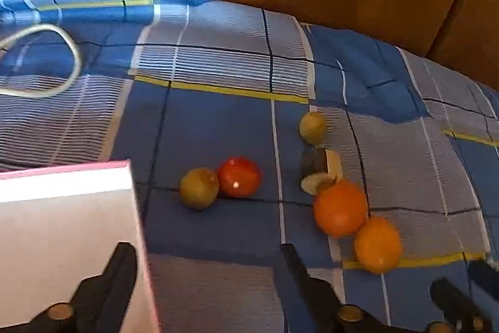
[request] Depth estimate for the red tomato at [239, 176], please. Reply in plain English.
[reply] About 0.217 metres.
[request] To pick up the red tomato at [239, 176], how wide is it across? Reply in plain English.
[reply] I'd estimate 0.030 metres.
